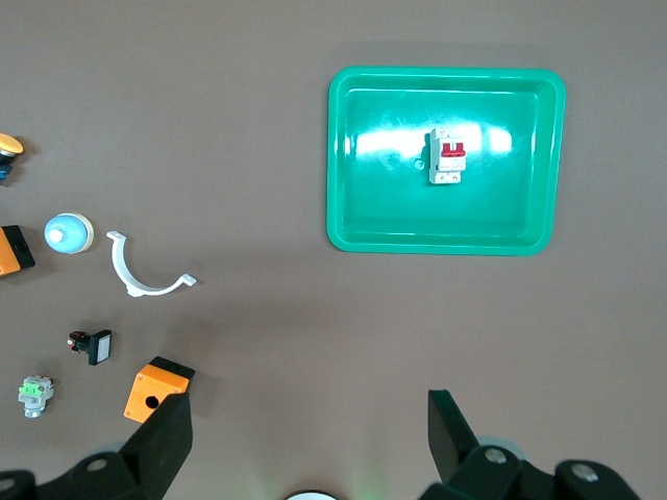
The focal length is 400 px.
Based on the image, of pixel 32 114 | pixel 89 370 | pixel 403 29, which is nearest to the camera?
pixel 403 29

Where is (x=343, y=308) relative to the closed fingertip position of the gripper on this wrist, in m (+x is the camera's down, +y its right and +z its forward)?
(0.032, 0.022, 0.484)

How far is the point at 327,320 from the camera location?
65.2 centimetres

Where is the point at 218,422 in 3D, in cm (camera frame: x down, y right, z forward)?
(29.4, -20.3, 69.0)

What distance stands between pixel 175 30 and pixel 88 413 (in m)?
0.647

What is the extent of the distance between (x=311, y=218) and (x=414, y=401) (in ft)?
1.143

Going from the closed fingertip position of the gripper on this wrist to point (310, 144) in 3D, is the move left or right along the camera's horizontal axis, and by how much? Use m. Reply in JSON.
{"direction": "left", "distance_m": 0.028}

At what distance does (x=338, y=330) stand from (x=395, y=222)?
0.646ft

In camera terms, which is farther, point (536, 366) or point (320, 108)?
point (536, 366)

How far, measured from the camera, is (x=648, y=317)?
631 mm

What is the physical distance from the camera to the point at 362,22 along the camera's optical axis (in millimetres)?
576

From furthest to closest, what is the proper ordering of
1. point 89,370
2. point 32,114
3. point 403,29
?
1. point 89,370
2. point 32,114
3. point 403,29

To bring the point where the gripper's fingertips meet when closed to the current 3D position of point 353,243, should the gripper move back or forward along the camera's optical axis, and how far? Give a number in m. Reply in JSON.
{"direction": "forward", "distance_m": 0.447}

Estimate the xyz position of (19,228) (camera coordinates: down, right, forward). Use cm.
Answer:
(-3.7, -51.0, 64.3)

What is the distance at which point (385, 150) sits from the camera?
60.5cm

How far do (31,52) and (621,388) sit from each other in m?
1.061

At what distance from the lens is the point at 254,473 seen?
2.308ft

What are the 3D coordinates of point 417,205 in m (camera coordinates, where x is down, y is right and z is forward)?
(-0.070, 0.124, 0.617)

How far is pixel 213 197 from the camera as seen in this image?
0.626m

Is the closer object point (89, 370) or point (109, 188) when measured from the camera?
point (109, 188)

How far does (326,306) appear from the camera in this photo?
0.648 metres

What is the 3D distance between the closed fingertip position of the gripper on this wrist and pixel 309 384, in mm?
534

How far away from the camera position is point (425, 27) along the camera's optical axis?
57.4 centimetres

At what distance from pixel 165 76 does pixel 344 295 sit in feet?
1.409

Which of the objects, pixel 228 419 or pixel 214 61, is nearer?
pixel 214 61

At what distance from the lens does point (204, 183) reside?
623 mm

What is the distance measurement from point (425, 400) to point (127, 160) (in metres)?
0.613
